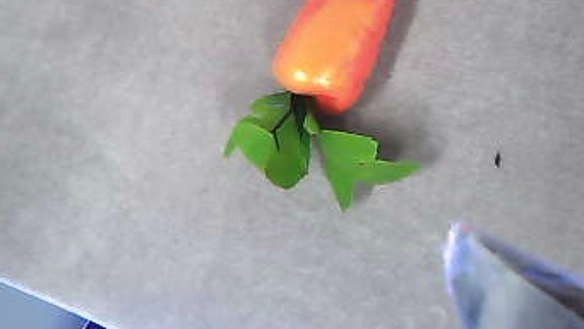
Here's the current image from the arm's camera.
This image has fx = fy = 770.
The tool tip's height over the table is 22.9 centimeters.
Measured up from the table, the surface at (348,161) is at 2.5 centimeters.
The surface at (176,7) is 0.0 centimeters above the table.
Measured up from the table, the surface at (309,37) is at 3.4 centimeters.
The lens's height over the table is 35.5 centimeters.
